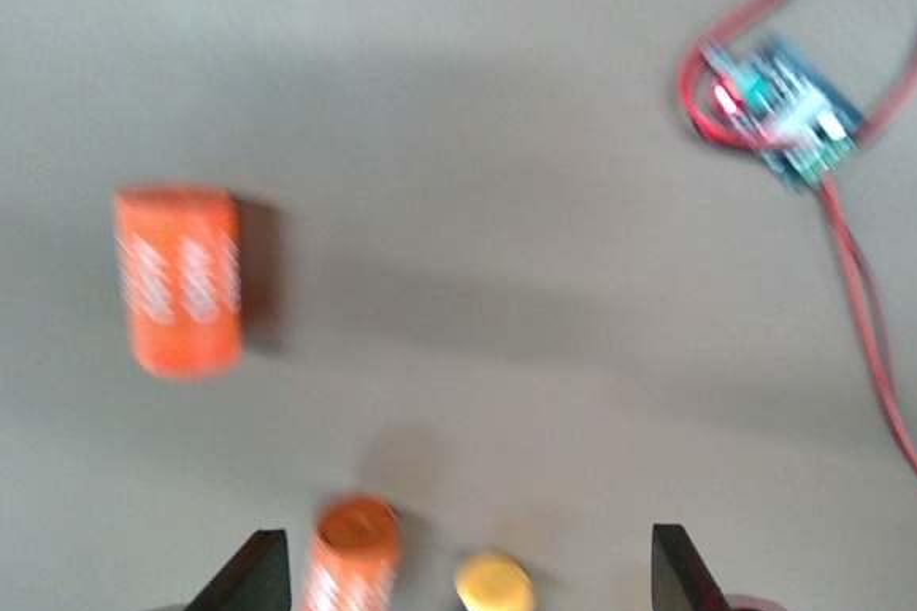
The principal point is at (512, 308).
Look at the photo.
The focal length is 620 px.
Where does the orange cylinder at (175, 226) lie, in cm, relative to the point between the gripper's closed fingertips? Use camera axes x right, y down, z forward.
(-13.4, -9.7, 9.6)

